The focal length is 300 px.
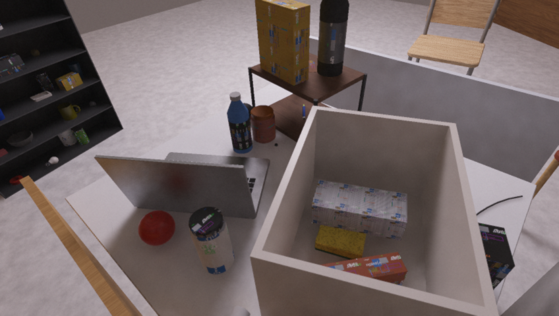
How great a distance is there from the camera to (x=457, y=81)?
3.077 feet

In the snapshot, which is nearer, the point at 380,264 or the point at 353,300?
the point at 353,300

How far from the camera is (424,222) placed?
0.679 m

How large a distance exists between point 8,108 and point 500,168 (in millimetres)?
2476

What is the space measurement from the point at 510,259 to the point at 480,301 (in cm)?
18.8

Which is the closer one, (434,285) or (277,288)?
(277,288)

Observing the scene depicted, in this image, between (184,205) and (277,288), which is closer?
(277,288)

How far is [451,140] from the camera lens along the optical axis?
0.589 metres

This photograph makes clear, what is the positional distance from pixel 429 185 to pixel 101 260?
1.493 m

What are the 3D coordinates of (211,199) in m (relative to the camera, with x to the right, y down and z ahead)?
(-0.153, 0.095, 0.683)

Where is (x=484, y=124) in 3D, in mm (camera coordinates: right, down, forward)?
(645, -105, 949)

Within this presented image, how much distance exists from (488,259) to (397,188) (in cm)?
28.8

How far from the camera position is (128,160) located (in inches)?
23.95

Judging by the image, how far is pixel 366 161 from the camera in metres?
0.738

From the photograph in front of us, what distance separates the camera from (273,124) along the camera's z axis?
3.014ft

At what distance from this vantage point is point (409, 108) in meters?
1.091

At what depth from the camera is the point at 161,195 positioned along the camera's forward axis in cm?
70.1
